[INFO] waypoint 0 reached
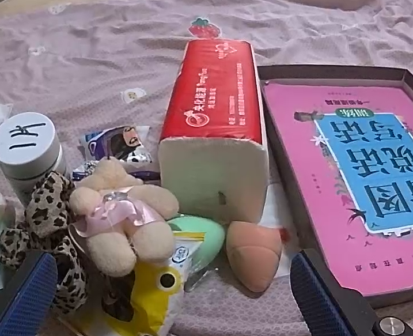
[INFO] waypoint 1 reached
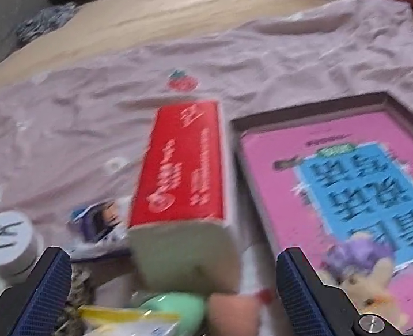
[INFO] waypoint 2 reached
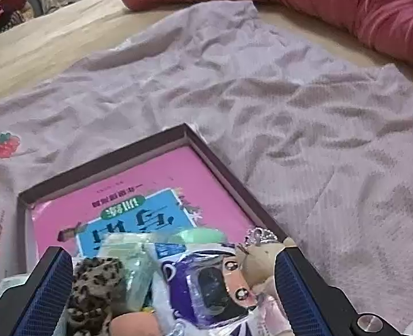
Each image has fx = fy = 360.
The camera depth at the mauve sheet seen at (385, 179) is 32.3 cm.
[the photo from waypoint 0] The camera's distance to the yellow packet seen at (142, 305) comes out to 19.6 cm.
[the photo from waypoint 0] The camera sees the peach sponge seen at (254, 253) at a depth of 23.3 cm.
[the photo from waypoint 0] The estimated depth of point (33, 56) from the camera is 55.2 cm.
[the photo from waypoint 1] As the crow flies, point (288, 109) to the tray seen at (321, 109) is 4.5 cm.
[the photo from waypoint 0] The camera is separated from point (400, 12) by 65.3 cm.
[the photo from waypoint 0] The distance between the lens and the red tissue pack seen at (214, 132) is 23.5 cm.
